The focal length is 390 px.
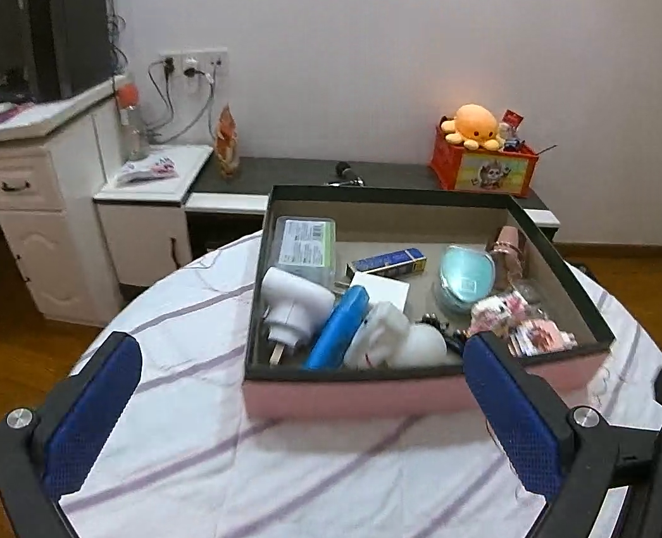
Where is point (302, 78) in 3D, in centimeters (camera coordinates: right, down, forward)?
(-8.9, -63.1, 118.6)

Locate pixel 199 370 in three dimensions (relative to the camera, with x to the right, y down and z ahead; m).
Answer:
(-0.099, 0.080, 0.281)

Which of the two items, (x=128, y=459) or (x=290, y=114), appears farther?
(x=290, y=114)

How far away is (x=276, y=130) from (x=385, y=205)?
3.272 ft

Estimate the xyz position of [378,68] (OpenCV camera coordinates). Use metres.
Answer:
(0.168, -0.659, 1.171)

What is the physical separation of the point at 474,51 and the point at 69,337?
1719 mm

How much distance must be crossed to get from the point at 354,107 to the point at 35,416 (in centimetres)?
133.5

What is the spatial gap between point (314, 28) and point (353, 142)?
16.78 inches

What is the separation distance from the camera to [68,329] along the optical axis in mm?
1143

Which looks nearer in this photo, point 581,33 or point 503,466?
point 503,466

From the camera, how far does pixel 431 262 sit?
0.404 m

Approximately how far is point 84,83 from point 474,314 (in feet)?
3.988

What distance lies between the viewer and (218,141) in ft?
3.753

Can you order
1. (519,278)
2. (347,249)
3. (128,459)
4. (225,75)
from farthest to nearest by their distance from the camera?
(225,75) → (347,249) → (519,278) → (128,459)

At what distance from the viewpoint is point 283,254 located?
0.347 m

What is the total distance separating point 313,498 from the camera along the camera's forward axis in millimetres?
214

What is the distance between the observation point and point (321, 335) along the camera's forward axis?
0.920 ft

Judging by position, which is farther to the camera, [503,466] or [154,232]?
[154,232]

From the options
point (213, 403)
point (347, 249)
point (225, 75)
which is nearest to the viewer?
point (213, 403)

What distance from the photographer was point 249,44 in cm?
110.4

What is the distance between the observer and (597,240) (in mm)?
1647

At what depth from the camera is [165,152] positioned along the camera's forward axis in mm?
1219

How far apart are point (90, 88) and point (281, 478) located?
1.226 m
